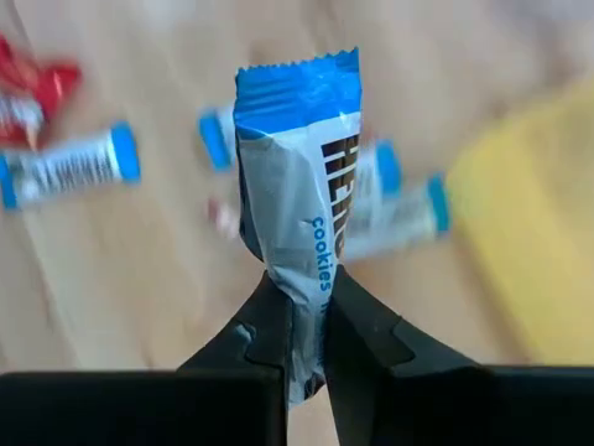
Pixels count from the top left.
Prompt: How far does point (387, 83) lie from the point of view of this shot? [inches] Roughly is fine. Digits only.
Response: 10

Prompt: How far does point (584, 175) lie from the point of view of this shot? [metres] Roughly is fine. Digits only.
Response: 0.25

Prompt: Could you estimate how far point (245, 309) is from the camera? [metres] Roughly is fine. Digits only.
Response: 0.08

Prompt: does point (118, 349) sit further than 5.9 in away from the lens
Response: Yes.

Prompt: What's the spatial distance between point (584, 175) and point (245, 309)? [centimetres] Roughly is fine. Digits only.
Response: 25

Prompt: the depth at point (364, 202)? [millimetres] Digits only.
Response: 241

